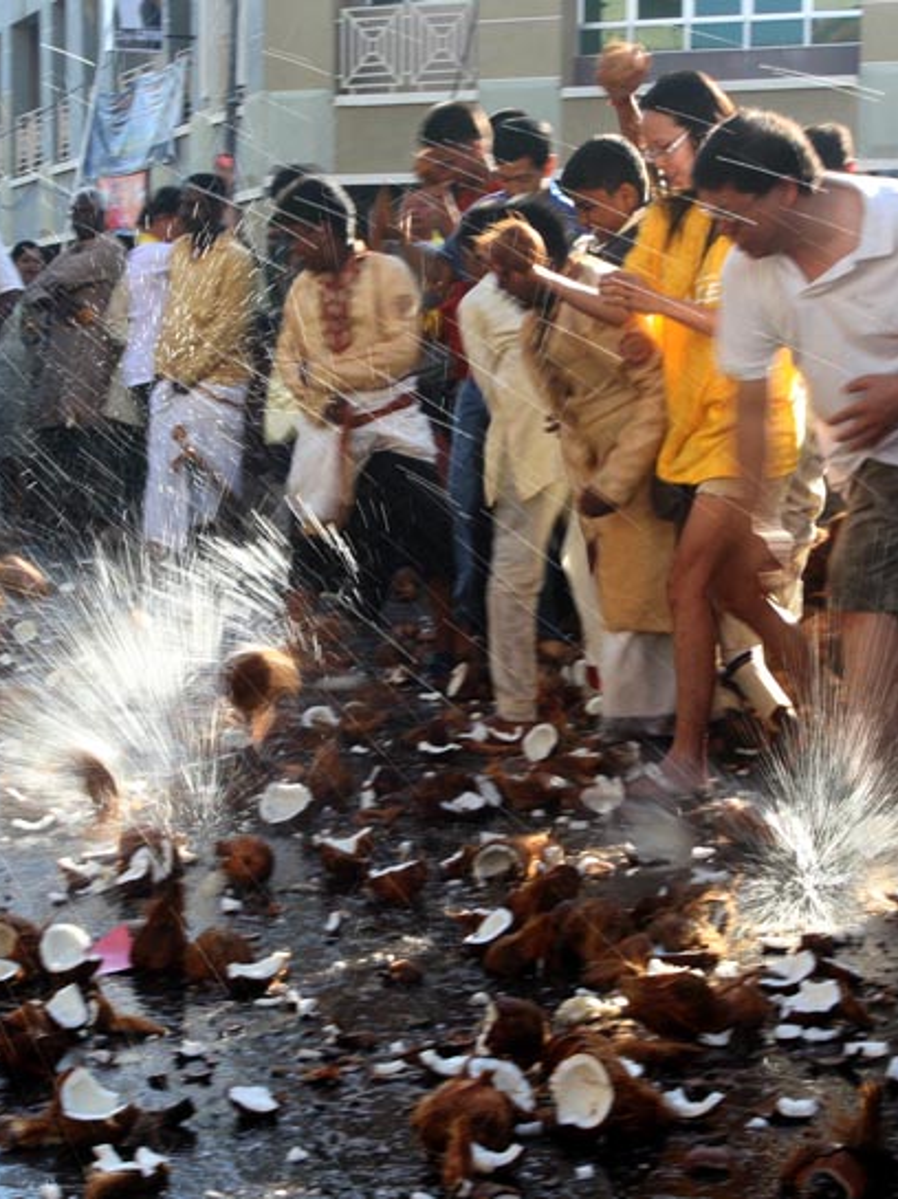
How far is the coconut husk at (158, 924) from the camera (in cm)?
465.6
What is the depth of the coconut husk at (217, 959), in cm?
459.8
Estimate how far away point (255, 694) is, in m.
7.156
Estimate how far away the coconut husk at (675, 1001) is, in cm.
402.3
